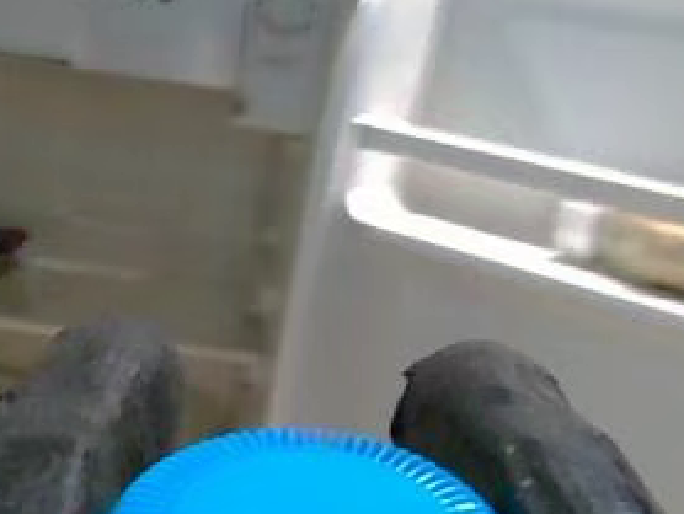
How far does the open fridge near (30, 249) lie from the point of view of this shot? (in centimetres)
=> The camera is 87.3 centimetres from the open fridge near (30, 249).
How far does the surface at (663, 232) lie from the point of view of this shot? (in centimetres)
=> The camera is 46.7 centimetres from the surface at (663, 232).
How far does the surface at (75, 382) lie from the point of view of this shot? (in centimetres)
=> The camera is 7.7 centimetres from the surface at (75, 382).
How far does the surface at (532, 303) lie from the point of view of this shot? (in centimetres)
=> The camera is 50.0 centimetres from the surface at (532, 303).
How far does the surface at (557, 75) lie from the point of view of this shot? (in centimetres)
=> The camera is 53.5 centimetres from the surface at (557, 75).
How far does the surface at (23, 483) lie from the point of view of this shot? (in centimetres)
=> The camera is 6.4 centimetres from the surface at (23, 483).
